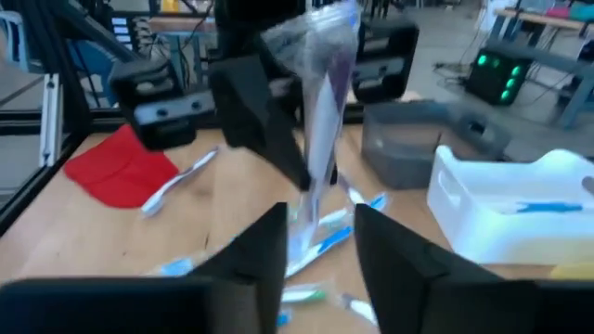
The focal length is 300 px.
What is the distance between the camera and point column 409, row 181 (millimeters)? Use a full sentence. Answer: The distance between the lens and point column 409, row 181 is 444 millimetres.
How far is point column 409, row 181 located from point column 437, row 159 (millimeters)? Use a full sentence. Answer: The Euclidean distance from point column 409, row 181 to point column 437, row 159 measures 65 millimetres.
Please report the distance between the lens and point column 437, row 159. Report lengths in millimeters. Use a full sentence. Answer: The depth of point column 437, row 159 is 388 millimetres.
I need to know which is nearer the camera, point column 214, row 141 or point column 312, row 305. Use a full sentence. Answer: Weighing point column 214, row 141 against point column 312, row 305 for camera distance, the nearer is point column 312, row 305.
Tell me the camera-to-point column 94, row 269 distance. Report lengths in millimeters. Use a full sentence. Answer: Point column 94, row 269 appears at a camera distance of 309 millimetres.
